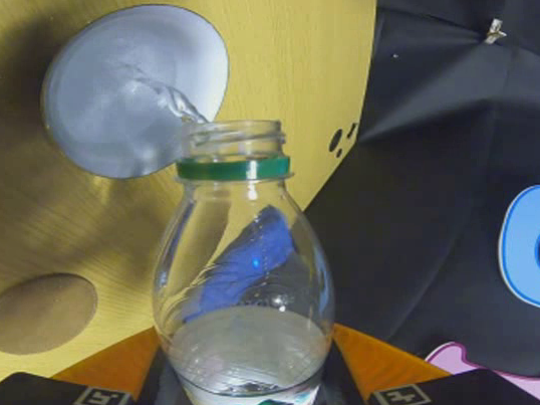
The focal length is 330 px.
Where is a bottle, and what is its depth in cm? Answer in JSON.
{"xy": [243, 295], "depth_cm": 9.1}
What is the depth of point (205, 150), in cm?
9.0
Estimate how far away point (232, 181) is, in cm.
8.9
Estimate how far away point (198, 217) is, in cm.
9.3
